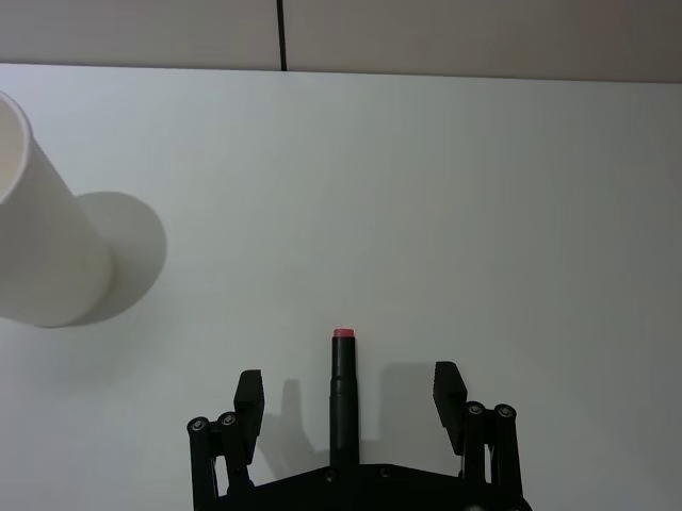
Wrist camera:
distance from camera to the spot at pixel column 197, row 108, in cm? Round it. Answer in JSON. Answer: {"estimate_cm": 33}
How much distance separates the camera from the spot at pixel column 66, row 375, in cm? Round it. Answer in JSON. Answer: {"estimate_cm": 25}
The spot at pixel column 493, row 360 and the spot at pixel column 552, row 106: which is further from the camera? Answer in JSON. Answer: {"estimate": "spot at pixel column 552, row 106"}
Find the distance between the spot at pixel column 302, row 421 and the camera. (in cm) Round it. Answer in JSON. Answer: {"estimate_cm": 25}
10 cm — is the spot at pixel column 83, row 442 closer than that to the camera? Answer in JSON. Answer: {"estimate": false}
From where this photo was taken, how far away is the spot at pixel column 336, row 175, in cm? Round it. Answer in JSON. Answer: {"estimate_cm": 32}
